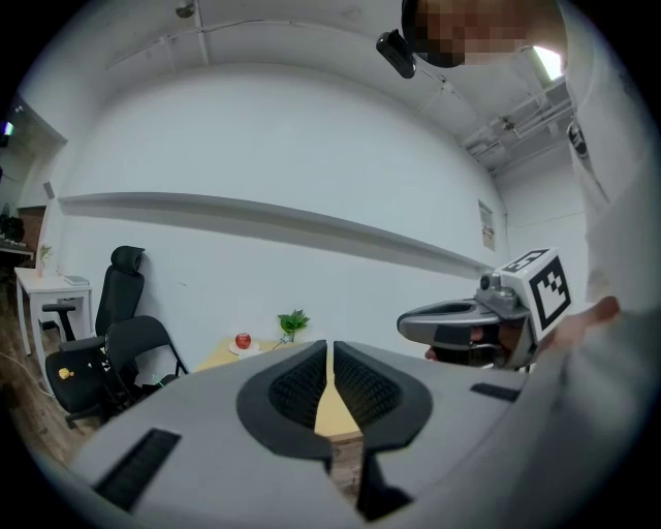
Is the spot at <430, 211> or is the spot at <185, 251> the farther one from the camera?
the spot at <430, 211>
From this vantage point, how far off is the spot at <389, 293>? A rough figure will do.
108 cm
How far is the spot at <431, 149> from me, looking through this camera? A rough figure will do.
121 cm
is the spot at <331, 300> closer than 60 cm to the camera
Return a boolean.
false
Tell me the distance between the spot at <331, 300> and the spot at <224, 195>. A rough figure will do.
86 cm
